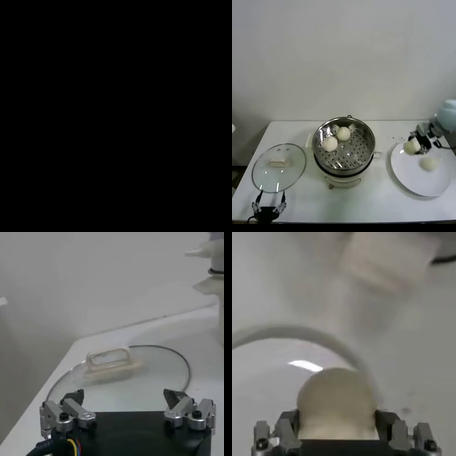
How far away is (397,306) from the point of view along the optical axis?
43.4 centimetres

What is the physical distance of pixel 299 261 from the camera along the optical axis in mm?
388

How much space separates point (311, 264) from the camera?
39.3cm

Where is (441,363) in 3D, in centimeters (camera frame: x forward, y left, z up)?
(45.6, -17.0, -3.4)

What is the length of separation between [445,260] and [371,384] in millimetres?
254

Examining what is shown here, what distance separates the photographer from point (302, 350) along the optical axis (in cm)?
37.0

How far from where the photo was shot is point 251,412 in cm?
35.2

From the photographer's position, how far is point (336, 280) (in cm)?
40.4

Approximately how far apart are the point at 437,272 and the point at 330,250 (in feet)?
0.637

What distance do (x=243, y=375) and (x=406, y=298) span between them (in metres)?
0.289

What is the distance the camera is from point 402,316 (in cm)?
43.6

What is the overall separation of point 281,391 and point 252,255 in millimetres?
203

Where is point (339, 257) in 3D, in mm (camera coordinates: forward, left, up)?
(406, 8, 135)

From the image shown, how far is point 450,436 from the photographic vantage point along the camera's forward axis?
0.458 meters

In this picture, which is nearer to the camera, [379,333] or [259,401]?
[259,401]

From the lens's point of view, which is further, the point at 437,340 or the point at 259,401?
the point at 437,340

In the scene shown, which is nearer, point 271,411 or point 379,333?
point 271,411

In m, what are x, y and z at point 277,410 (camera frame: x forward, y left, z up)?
(0.365, 0.098, -0.098)

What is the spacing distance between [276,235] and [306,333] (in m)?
0.153

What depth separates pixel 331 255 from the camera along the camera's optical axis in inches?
15.85
